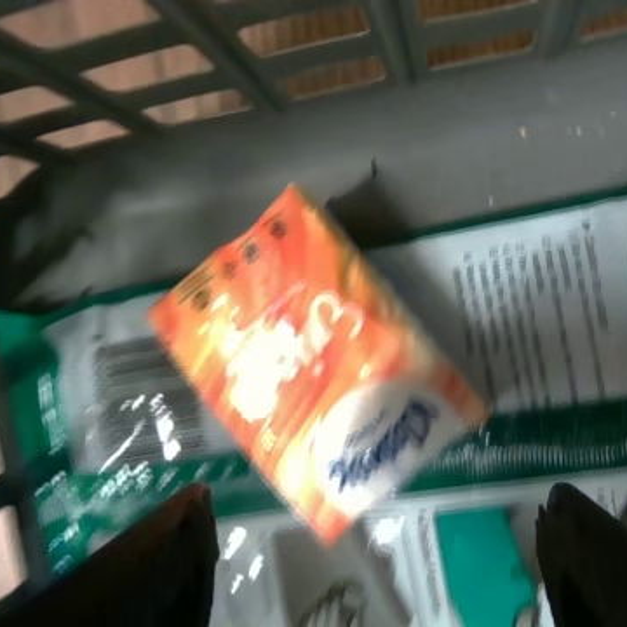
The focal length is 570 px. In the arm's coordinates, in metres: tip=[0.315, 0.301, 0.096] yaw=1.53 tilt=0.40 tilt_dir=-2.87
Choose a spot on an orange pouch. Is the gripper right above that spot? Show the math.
Orange pouch: pixel (333, 391)
Spot straight below the gripper: (389, 450)
Error right in the image ≈ -0.014 m
Error up in the image ≈ 0.012 m
Image right, in the arm's axes = (cos(yaw), sin(yaw)) = (cos(1.53), sin(1.53)) = (0.041, 0.999)
Image up, in the arm's axes = (-sin(yaw), cos(yaw)) = (-0.999, 0.041)
Move = error right · image right + error up · image up = -0.014 · (0.041, 0.999) + 0.012 · (-0.999, 0.041) = (-0.013, -0.013) m
Target = tip + move = (0.315, 0.301) + (-0.013, -0.013) = (0.302, 0.288) m
Distance to move = √((-0.013)² + (-0.013)²) = 0.018 m
Lined up (within 0.02 m)? 0.018 < 0.02, so yes
